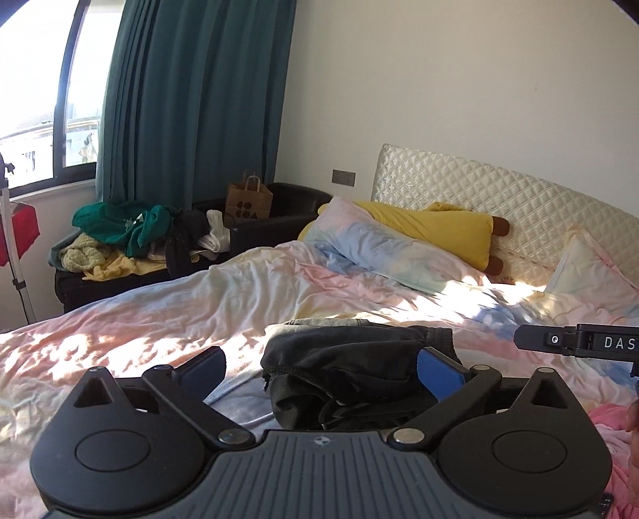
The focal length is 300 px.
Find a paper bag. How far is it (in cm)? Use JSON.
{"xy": [249, 199], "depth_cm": 186.4}
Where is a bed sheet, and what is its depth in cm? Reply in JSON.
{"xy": [356, 267], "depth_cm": 111.3}
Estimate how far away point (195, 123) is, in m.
1.55
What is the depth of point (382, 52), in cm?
141.2
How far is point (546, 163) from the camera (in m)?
1.03
